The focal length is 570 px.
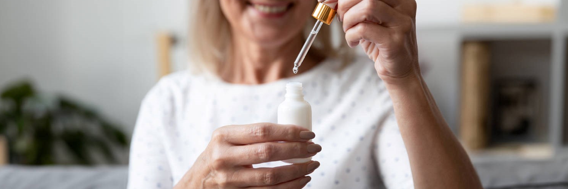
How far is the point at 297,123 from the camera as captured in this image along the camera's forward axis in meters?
0.72

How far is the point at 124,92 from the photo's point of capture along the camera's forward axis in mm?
2951

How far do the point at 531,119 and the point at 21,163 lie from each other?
7.46 ft

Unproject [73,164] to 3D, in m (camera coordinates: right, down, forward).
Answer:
(-1.04, 0.35, 2.85)

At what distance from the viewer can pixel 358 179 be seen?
38.5 inches

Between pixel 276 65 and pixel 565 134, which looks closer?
pixel 276 65

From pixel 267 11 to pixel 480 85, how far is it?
1.51 meters

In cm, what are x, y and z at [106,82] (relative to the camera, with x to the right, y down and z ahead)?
(-91, -6, 296)

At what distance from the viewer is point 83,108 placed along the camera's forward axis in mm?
2731

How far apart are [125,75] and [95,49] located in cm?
20

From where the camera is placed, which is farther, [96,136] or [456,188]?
[96,136]

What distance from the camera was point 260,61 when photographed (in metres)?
1.12

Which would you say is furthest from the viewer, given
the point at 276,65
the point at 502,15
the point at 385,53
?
the point at 502,15

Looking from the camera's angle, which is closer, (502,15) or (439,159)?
(439,159)

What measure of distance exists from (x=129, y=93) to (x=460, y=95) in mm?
1638

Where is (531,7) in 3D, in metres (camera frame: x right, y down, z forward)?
(0.93, -0.33, 2.14)

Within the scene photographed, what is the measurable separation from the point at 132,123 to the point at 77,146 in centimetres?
37

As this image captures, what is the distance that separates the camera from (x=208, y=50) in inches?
47.0

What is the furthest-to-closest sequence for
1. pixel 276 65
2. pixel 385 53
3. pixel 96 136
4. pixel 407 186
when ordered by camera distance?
pixel 96 136
pixel 276 65
pixel 407 186
pixel 385 53

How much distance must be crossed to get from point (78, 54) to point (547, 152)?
7.35 ft

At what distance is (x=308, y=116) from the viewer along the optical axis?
28.5 inches

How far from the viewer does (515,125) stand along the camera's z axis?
2416 mm

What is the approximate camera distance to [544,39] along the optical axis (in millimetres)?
2481
